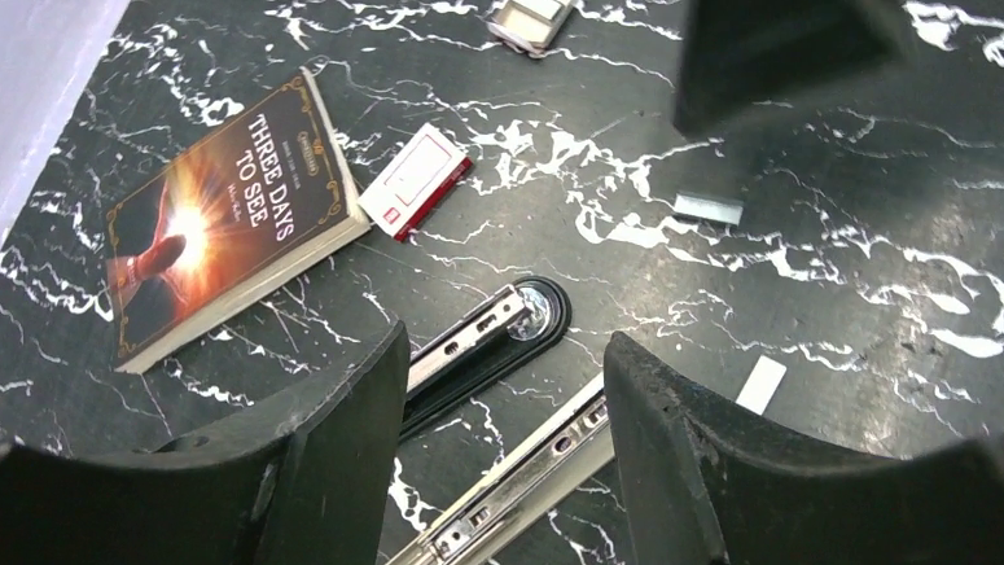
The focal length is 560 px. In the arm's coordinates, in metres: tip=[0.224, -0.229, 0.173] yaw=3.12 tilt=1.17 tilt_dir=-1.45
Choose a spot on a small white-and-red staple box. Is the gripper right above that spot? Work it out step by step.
Small white-and-red staple box: at (426, 166)
Where the gripper would land: (598, 386)
Error right in the image ≈ -0.099 m
Error up in the image ≈ 0.135 m
Image right, in the arm's axes = (cos(yaw), sin(yaw)) = (cos(3.12), sin(3.12)) = (-1.000, 0.022)
Image up, in the arm's axes = (-sin(yaw), cos(yaw)) = (-0.022, -1.000)
Move = error right * image right + error up * image up = -0.099 * (-1.000, 0.022) + 0.135 * (-0.022, -1.000) = (0.096, -0.137) m
Target = tip + move = (0.224, -0.229) + (0.096, -0.137) = (0.320, -0.366) m
Distance to move = sqrt(0.096^2 + (-0.137)^2) = 0.167 m
Lined up (within 0.02 m)? 0.167 >= 0.02, so no
